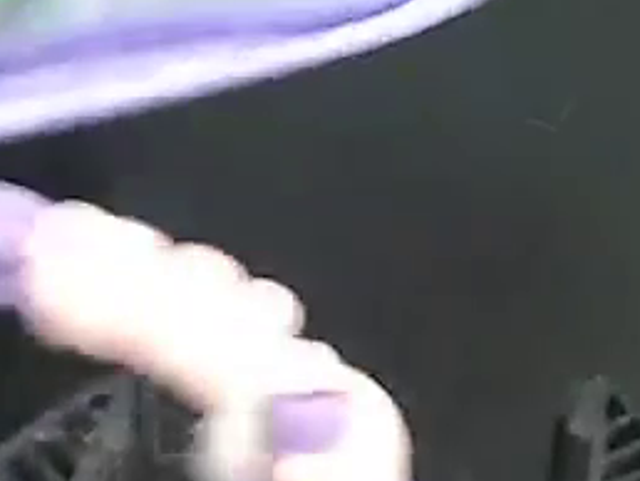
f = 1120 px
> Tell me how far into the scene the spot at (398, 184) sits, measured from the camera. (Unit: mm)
336 millimeters
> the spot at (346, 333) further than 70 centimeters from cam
no
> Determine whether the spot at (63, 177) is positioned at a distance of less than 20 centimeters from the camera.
no
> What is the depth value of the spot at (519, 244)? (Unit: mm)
344 millimeters
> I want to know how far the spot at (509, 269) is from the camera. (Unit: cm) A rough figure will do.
34 centimeters
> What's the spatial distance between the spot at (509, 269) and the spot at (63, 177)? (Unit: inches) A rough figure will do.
5 inches
